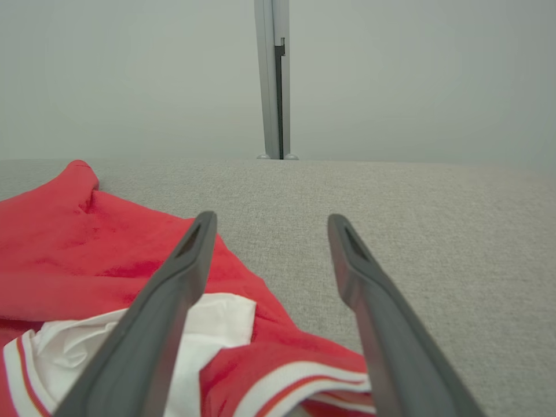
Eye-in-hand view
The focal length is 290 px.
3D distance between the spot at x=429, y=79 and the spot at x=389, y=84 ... 7.8 centimeters
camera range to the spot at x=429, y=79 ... 56.9 centimeters
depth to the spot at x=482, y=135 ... 61.1 centimeters
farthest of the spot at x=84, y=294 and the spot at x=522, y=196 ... the spot at x=522, y=196
